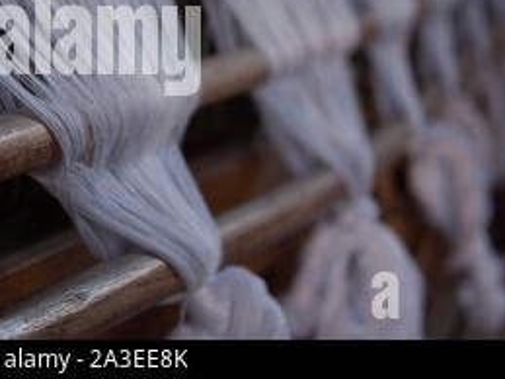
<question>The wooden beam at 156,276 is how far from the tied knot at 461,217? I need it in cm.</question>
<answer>34.9 centimeters</answer>
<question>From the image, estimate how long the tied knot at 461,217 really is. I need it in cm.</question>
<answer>12.8 centimeters</answer>
